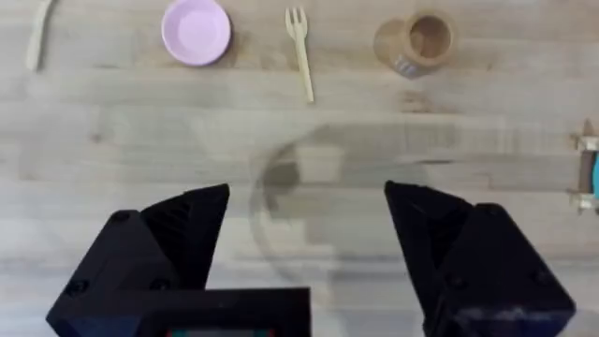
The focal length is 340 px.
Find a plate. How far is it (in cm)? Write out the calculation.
Location: (196, 30)
Opposite edges: (161, 33), (231, 33)
Apparent span = 231 − 161 = 70 px
Physical span ≈ 8.1 cm
Depth = focal length × physical span ÷ apparent span = 340 × 8.1 ÷ 70 = 39.3 cm
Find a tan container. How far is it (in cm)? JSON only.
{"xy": [422, 42], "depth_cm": 39.3}
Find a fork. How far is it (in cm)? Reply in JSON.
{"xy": [299, 51], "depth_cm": 40.7}
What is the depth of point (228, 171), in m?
0.411
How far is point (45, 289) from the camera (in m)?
0.408
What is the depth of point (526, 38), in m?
0.413
